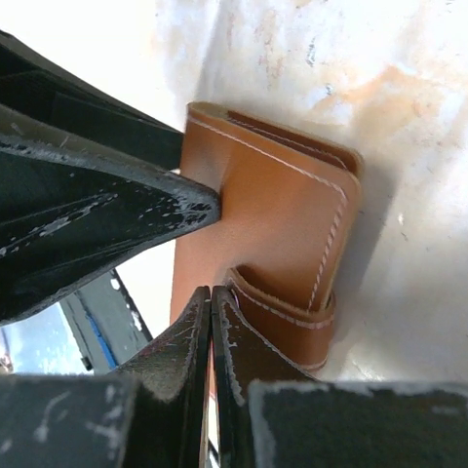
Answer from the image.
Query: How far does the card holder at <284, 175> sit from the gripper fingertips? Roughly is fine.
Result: 5 centimeters
